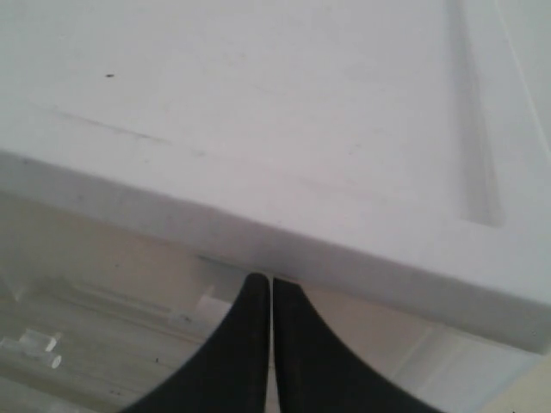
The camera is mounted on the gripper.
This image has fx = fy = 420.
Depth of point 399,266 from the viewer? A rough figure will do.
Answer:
That's 4 inches.
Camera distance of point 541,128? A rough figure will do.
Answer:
It's 6 inches away.
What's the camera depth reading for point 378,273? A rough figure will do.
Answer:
It's about 4 inches away.
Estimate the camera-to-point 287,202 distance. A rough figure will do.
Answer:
4 inches, roughly.
